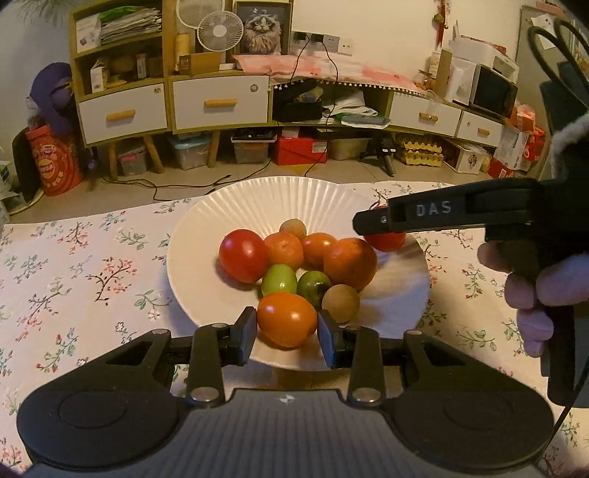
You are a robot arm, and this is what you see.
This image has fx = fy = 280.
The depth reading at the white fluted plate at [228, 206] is 25 cm.
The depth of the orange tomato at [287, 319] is 14 cm.
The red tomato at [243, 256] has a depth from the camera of 19 cm.
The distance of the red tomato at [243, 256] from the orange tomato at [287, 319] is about 7 cm.
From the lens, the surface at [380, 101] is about 104 cm away.
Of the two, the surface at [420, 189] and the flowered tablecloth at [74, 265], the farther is the surface at [420, 189].
